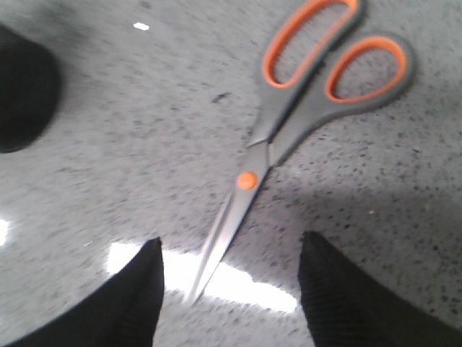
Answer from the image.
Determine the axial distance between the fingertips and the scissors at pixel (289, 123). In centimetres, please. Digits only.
9.3

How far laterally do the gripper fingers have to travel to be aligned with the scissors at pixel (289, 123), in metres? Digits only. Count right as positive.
+0.031

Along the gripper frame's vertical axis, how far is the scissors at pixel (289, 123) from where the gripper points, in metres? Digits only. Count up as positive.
+0.024

